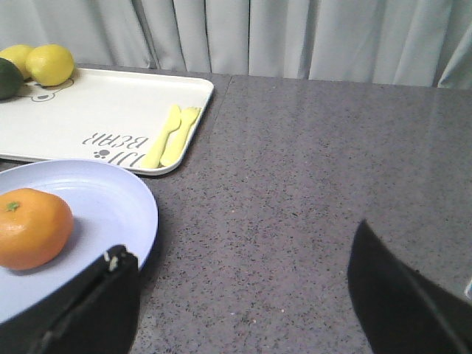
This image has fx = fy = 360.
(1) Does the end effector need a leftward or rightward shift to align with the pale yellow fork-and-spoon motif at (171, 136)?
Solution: left
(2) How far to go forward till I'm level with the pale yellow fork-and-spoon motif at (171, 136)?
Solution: 0.387 metres
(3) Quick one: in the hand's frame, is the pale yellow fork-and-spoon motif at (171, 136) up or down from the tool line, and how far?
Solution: down by 0.063 metres
